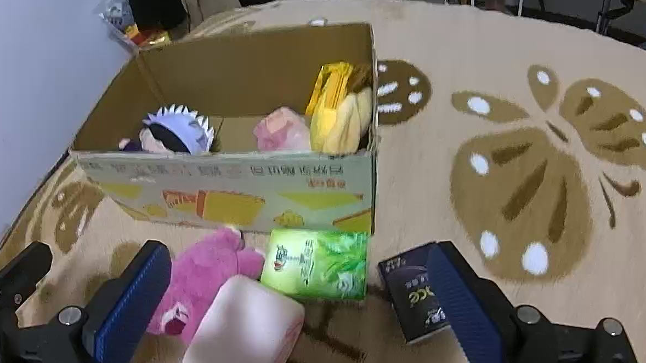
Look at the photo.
Which side edge, left or right, could the open cardboard box seen at (224, 193) reach only after the longer sideways trip?
right

If you stood in front of the camera looking at it, would the open cardboard box seen at (224, 193) be on your left?
no

